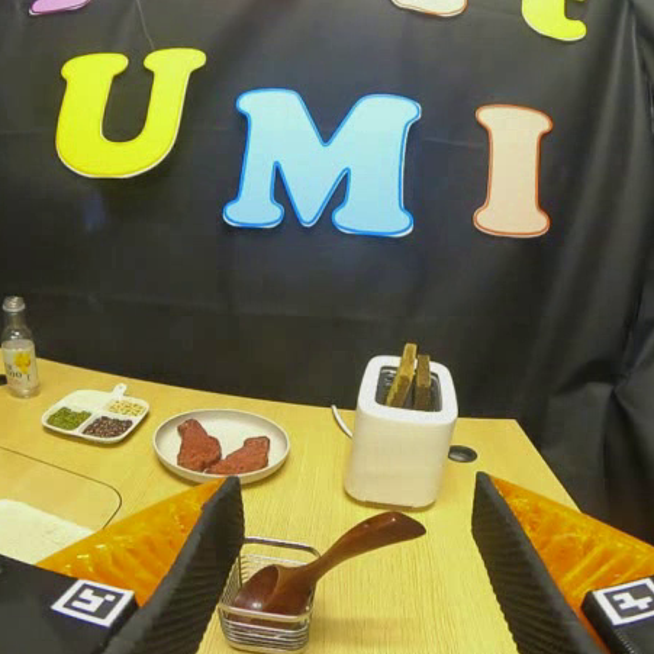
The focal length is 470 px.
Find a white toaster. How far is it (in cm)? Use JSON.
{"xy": [400, 453], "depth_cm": 51.0}
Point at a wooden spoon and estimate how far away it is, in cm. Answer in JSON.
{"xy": [319, 569], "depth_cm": 25.5}
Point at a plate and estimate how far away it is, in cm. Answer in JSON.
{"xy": [229, 435], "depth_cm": 67.1}
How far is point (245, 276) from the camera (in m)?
0.866
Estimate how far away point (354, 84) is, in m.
0.830
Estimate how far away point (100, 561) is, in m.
0.078
